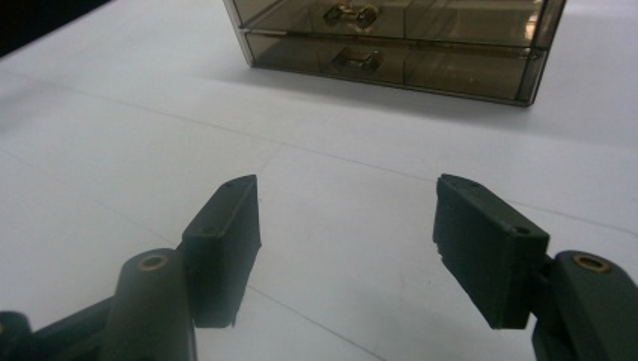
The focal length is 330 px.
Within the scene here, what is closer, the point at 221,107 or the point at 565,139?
the point at 565,139

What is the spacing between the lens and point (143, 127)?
27.9cm

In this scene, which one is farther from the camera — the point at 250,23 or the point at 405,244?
the point at 250,23

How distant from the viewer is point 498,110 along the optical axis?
0.204 m

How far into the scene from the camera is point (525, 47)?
6.99 inches

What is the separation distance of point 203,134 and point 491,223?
0.735 feet

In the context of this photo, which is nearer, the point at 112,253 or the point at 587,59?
the point at 112,253

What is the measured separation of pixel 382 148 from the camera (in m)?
0.203

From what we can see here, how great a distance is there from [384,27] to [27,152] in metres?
0.319

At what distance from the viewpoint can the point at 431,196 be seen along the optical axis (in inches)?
6.79

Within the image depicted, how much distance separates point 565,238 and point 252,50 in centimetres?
26.6

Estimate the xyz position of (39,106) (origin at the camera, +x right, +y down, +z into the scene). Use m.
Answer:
(-0.302, -0.080, 0.352)

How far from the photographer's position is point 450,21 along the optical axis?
0.188 m

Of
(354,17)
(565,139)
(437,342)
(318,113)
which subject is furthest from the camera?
(318,113)

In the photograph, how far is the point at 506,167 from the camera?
175 mm

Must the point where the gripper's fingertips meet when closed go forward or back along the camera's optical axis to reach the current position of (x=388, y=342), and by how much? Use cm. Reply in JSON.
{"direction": "forward", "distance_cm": 1.8}

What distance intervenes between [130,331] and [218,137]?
0.683 ft

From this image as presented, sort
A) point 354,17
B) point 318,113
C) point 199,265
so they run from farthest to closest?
point 318,113 → point 354,17 → point 199,265

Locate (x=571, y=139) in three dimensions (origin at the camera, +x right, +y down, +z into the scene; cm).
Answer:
(13.9, -2.2, 17.8)

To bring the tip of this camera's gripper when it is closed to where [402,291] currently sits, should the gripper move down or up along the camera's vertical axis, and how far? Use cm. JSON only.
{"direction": "down", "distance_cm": 4.2}

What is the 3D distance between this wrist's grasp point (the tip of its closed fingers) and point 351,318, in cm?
5.9

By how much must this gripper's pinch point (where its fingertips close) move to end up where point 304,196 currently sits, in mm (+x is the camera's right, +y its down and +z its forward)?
(-17, 3, 78)

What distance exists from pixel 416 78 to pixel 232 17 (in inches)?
6.44

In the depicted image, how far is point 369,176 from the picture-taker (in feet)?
0.624

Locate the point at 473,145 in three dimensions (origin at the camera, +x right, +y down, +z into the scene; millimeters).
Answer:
(90, -20, 190)

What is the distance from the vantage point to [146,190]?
0.222m

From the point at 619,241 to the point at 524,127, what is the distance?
78mm
